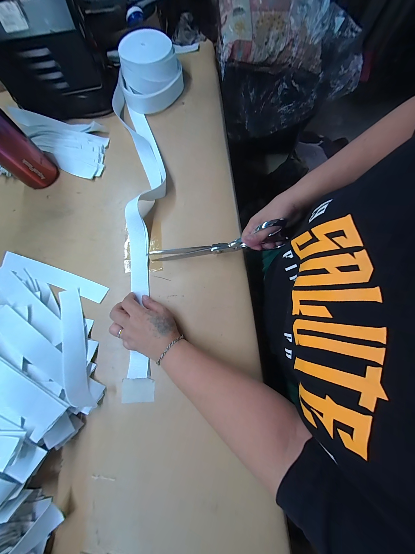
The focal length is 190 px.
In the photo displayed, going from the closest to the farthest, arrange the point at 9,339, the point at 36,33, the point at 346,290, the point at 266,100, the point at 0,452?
the point at 346,290 → the point at 0,452 → the point at 9,339 → the point at 36,33 → the point at 266,100

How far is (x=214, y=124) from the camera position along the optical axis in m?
0.432

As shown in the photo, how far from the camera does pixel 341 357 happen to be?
16.3 cm

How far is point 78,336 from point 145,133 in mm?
441

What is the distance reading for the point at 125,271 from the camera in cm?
36.3

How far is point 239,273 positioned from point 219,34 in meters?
0.611

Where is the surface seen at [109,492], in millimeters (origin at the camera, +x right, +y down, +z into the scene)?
(-141, 309, 277)

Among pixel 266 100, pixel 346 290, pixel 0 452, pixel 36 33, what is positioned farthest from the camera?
pixel 266 100

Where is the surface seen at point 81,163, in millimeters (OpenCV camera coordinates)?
(-266, -239, 408)

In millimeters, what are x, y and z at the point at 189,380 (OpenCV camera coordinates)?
(-23, 133, 249)

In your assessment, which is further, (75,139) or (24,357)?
(75,139)

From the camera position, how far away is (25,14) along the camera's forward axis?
12.54 inches

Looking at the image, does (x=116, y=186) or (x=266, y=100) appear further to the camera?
(x=266, y=100)

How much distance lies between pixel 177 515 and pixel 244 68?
0.924m

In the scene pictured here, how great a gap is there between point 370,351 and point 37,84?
69.1cm

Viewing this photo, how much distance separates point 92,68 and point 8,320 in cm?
50.1

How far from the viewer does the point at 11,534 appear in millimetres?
244

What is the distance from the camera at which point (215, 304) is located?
341 millimetres

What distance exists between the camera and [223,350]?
1.042 feet

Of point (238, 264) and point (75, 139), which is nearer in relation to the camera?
point (238, 264)

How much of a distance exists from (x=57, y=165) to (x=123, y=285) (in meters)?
0.304

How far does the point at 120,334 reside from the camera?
1.011 ft

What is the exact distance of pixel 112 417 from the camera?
302mm
